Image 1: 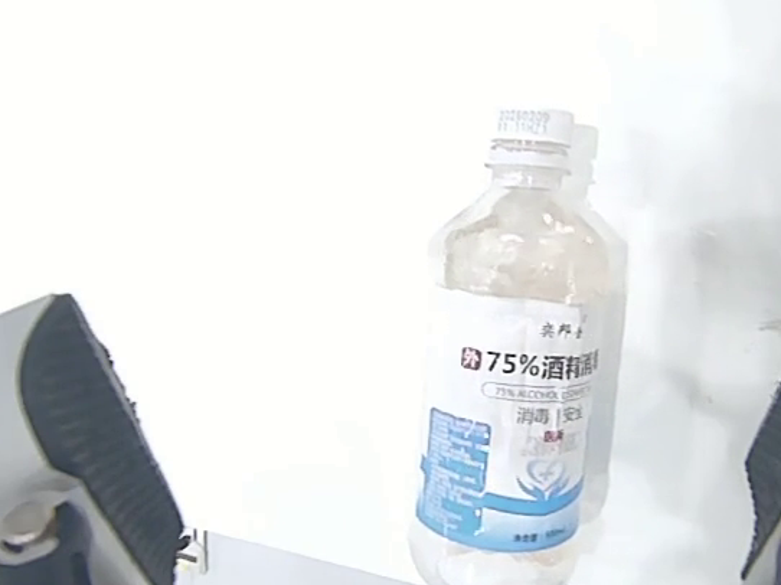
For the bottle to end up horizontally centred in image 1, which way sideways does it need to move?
left
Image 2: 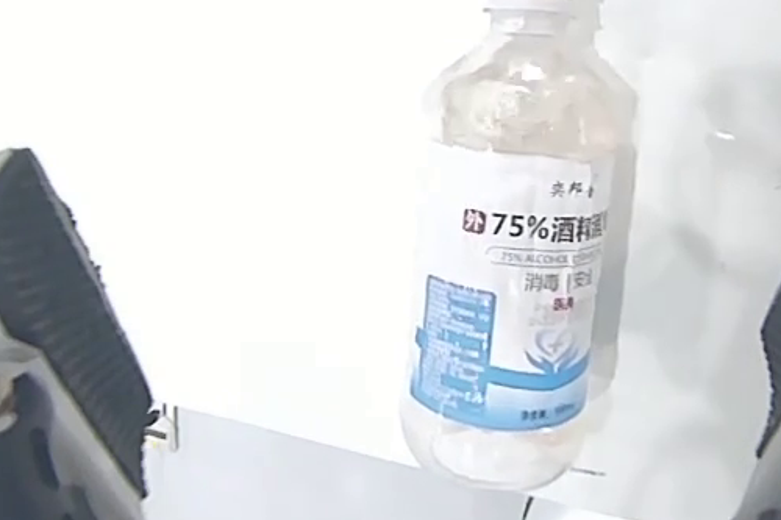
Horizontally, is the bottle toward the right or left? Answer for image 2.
right
